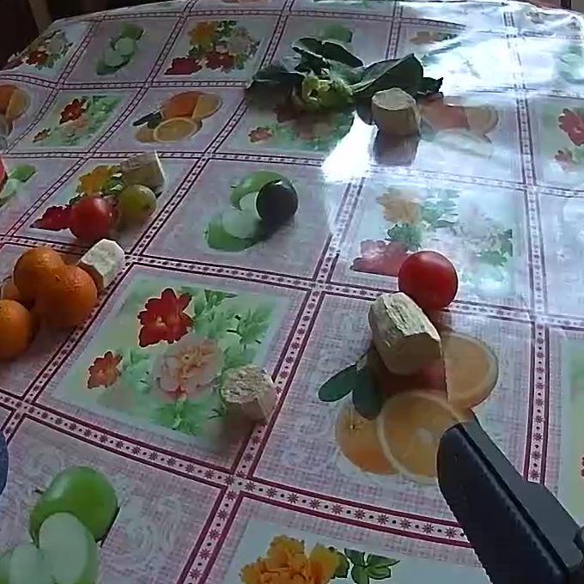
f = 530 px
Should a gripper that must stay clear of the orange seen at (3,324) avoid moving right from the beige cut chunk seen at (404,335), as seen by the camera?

no

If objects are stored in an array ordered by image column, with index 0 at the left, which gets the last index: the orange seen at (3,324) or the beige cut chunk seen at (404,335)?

the beige cut chunk

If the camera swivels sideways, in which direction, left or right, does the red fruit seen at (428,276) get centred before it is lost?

right

